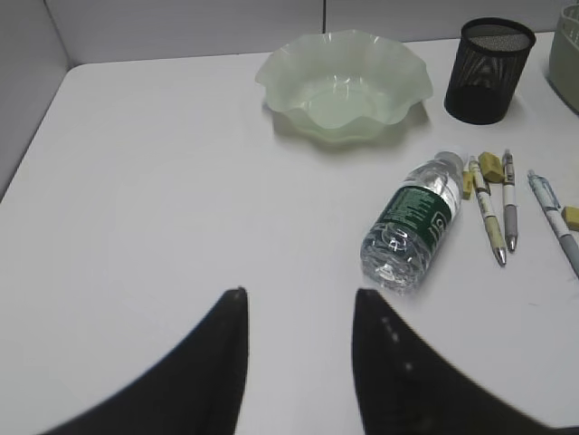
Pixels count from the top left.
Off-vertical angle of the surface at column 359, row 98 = 90 degrees
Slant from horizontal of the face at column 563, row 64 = 80 degrees
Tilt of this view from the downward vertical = 41 degrees
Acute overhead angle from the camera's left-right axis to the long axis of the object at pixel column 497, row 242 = 86 degrees
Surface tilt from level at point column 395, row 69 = 57 degrees
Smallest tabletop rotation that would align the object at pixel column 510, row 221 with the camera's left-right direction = 73 degrees
